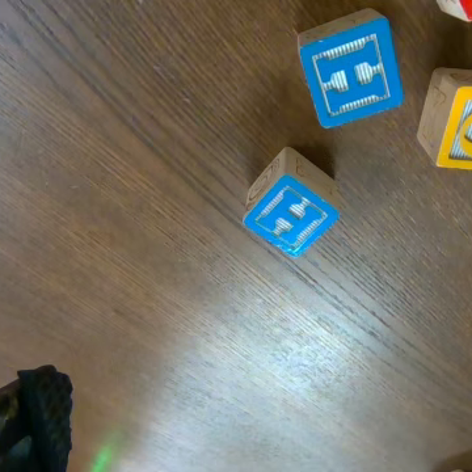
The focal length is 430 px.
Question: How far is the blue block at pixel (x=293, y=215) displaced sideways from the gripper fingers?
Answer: 0.6 centimeters right

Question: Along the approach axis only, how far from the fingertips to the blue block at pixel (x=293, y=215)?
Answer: 9.1 centimeters

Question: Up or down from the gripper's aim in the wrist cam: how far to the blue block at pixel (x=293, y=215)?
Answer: 0.3 centimeters up

